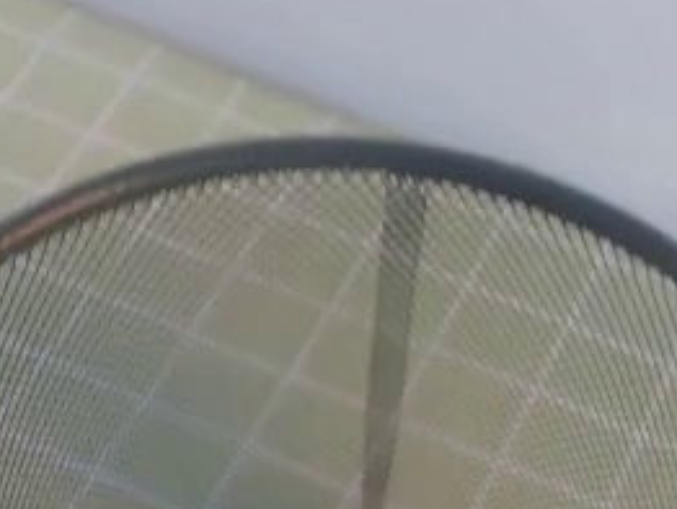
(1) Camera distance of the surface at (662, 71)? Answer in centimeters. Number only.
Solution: 65.2
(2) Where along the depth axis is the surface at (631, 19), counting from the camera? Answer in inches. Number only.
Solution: 25.2
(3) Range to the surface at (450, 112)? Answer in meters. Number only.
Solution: 0.729
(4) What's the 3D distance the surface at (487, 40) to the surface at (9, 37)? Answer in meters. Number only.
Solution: 0.300
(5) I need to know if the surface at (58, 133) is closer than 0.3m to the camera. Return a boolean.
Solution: False
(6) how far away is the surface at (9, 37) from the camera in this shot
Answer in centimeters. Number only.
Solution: 86.2
